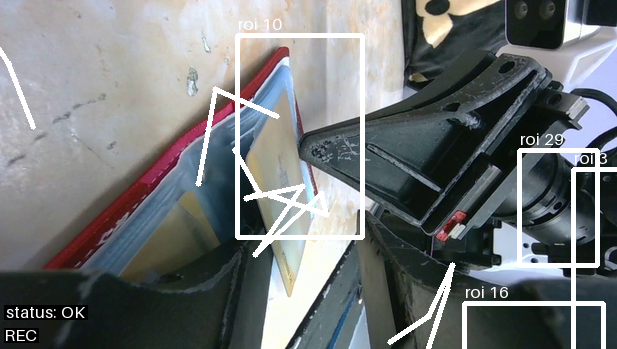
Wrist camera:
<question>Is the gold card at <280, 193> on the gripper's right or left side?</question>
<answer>Left</answer>
